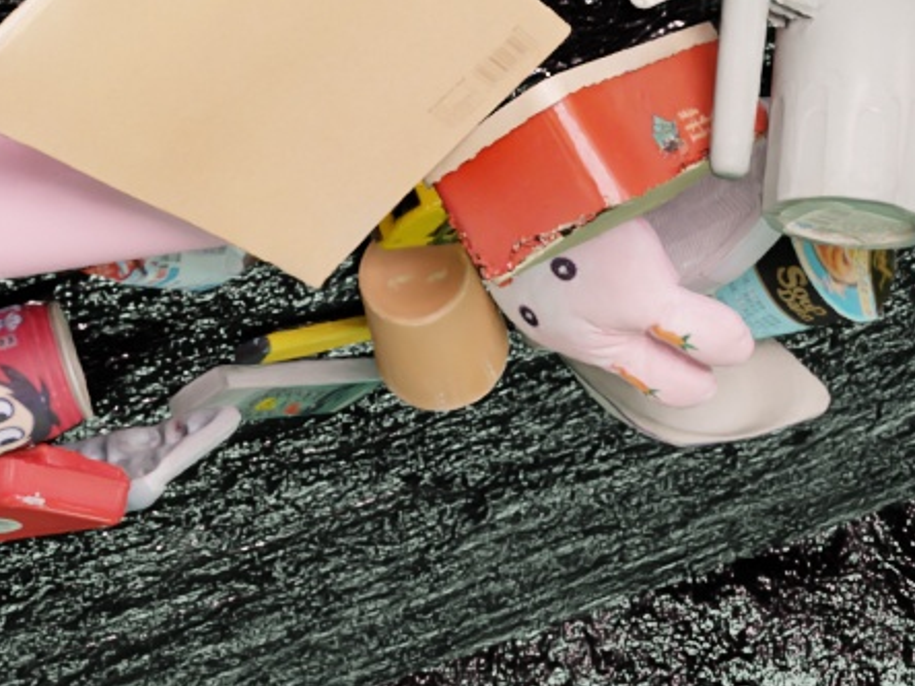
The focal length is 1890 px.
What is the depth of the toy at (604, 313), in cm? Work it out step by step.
Opposite edges: (556, 254), (700, 403)
True size across the view ≈ 10.8 cm
Size in the image = sqrt((700 - 556)^2 + (403 - 254)^2) = 207 px
Depth = focal length * true size / size in the image = 1890 * 10.8 / 207 = 98.6 cm
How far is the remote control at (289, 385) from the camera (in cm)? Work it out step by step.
Opposite edges: (170, 400), (383, 385)
True size across the view ≈ 13.1 cm
Size in the image = sqrt((383 - 170)^2 + (400 - 385)^2) = 214 px
Depth = focal length * true size / size in the image = 1890 * 13.1 / 214 = 115.7 cm
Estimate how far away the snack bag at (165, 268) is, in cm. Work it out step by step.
Opposite edges: (88, 275), (244, 252)
True size across the view ≈ 7.4 cm
Size in the image = sqrt((244 - 88)^2 + (275 - 252)^2) = 158 px
Depth = focal length * true size / size in the image = 1890 * 7.4 / 158 = 88.5 cm
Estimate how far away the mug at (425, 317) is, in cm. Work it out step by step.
Opposite edges: (433, 245), (433, 411)
True size across the view ≈ 9.1 cm
Size in the image = 411 - 245 = 166 px
Depth = focal length * true size / size in the image = 1890 * 9.1 / 166 = 103.6 cm
